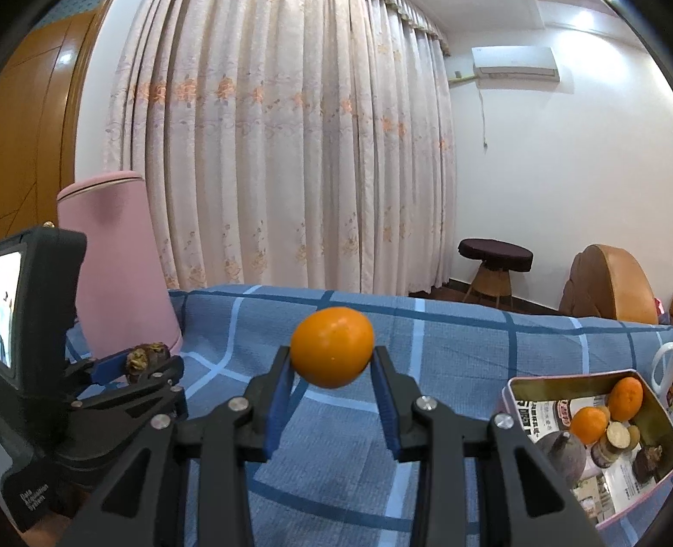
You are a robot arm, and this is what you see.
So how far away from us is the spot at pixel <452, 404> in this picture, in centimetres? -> 20.5
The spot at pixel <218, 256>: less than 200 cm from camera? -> yes
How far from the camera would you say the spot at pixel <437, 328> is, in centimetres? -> 25.0
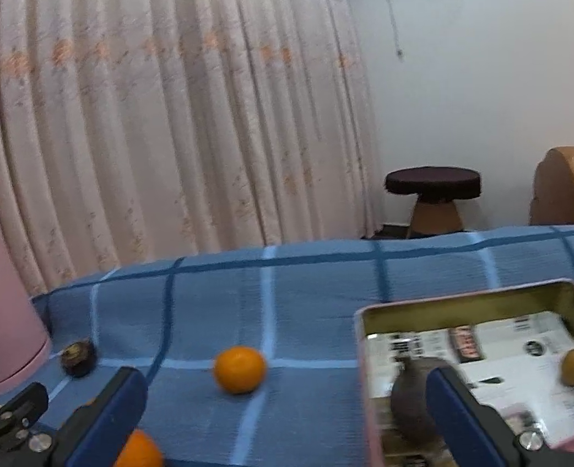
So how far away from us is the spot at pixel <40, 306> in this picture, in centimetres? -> 37.2
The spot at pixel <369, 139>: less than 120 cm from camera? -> no
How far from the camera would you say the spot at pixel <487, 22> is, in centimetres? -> 167.9
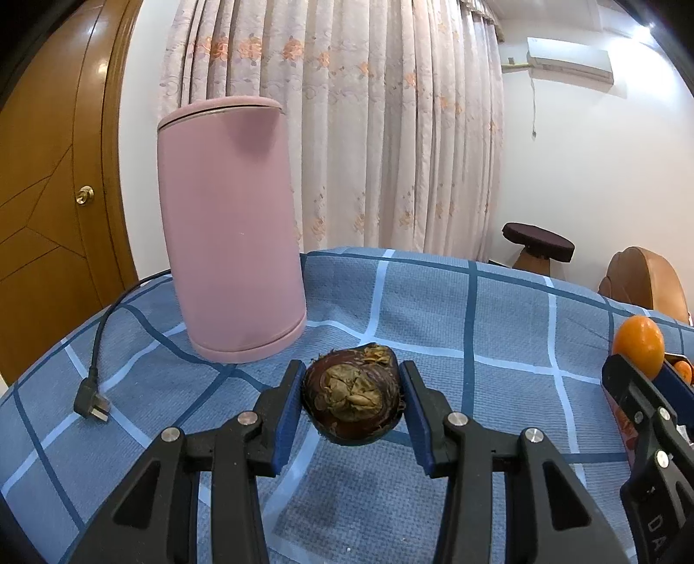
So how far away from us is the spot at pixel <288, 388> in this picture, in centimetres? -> 9.6
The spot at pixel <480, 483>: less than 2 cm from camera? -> no
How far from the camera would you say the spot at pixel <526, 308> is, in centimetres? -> 25.3
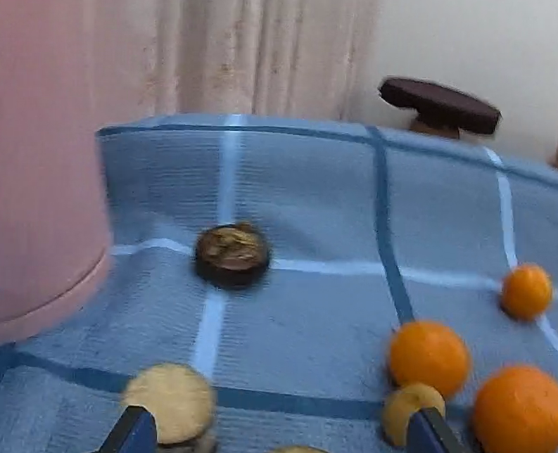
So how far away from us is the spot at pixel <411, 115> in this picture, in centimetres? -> 247.8
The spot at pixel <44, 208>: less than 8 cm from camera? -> no
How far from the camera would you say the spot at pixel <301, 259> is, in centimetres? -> 27.1
